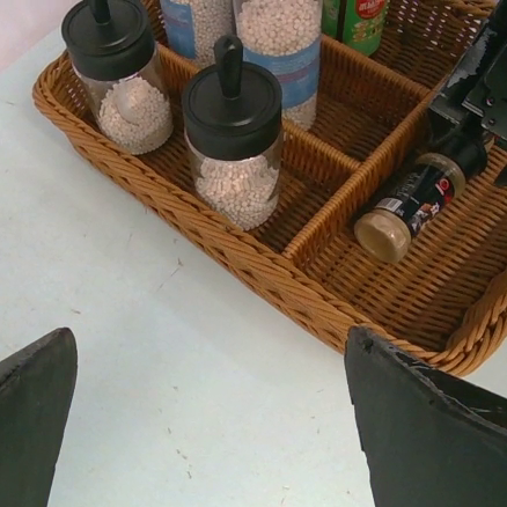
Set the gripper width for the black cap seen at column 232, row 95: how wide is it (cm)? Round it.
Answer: approx. 7 cm
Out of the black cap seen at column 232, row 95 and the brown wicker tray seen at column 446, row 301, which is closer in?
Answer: the black cap
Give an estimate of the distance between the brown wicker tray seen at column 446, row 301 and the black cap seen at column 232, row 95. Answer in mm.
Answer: approx. 198 mm
